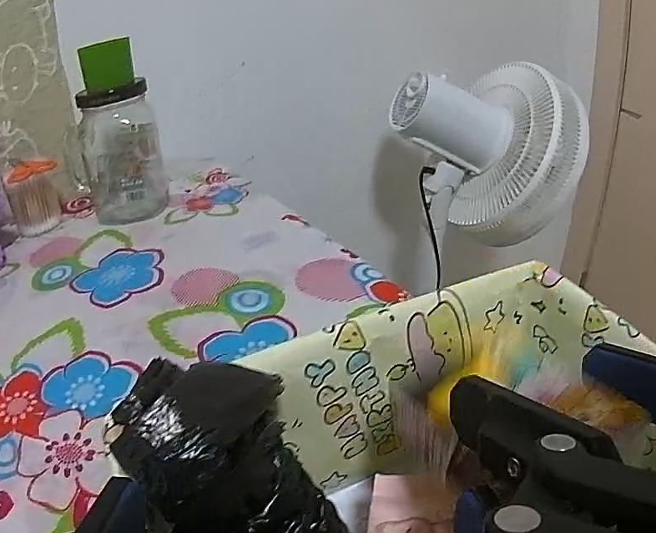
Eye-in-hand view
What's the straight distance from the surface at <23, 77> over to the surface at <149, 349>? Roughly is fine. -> 0.40 m
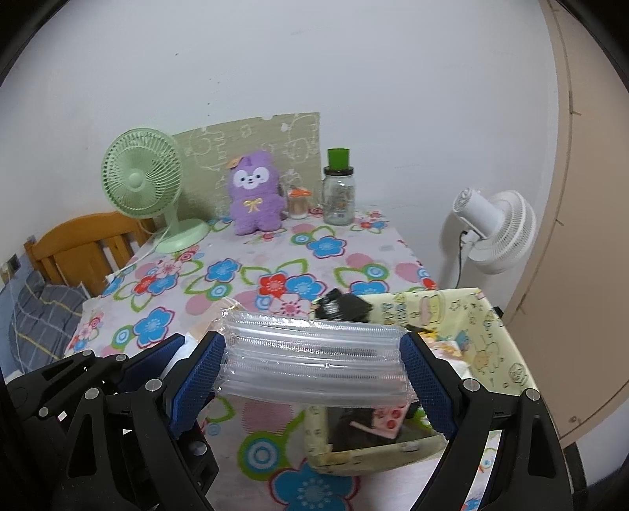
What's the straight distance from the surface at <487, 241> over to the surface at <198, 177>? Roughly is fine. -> 0.89 m
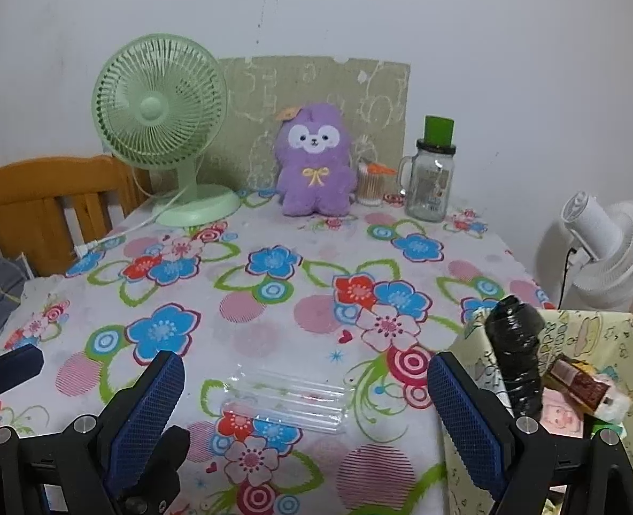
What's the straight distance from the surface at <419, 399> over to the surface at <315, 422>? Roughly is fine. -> 0.09 m
